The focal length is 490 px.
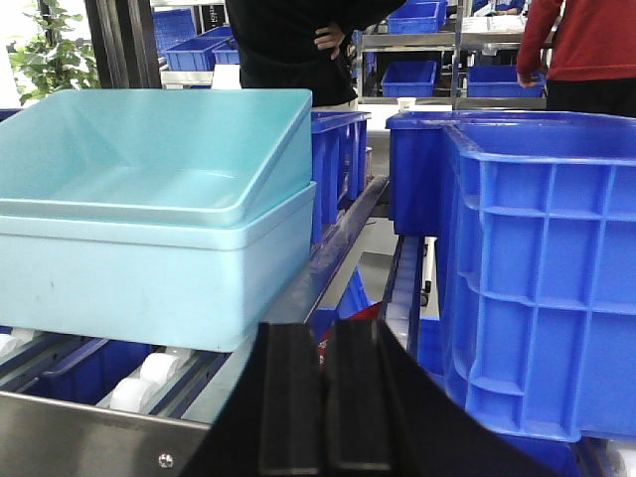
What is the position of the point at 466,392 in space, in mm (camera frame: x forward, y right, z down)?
(308, 93, 106)

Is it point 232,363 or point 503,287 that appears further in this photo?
point 232,363

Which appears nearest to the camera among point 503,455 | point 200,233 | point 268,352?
point 503,455

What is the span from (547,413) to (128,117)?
0.52m

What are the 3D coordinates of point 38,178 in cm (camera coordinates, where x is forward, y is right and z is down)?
(55.5, -31.3, -4.9)

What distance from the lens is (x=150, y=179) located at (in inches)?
23.24

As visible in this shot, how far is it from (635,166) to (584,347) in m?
0.10

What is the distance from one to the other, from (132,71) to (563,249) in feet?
2.78

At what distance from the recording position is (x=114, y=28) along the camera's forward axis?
0.91 metres

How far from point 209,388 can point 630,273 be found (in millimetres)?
263

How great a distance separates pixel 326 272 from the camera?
0.52 m

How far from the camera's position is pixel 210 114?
573mm

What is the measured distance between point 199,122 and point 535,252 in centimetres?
42.0

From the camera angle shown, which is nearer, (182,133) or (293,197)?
(293,197)

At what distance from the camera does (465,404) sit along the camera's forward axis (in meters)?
0.31

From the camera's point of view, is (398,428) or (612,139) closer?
(398,428)

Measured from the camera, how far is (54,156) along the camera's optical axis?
0.58 metres

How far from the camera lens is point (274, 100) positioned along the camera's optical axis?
54.8 centimetres

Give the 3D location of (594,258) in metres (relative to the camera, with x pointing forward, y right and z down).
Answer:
(0.264, 0.148, 0.020)

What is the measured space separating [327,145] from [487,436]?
21.98 inches

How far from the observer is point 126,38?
91.4 cm

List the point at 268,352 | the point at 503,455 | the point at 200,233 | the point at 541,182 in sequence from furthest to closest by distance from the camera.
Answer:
the point at 200,233 → the point at 541,182 → the point at 268,352 → the point at 503,455

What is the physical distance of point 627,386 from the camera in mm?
283
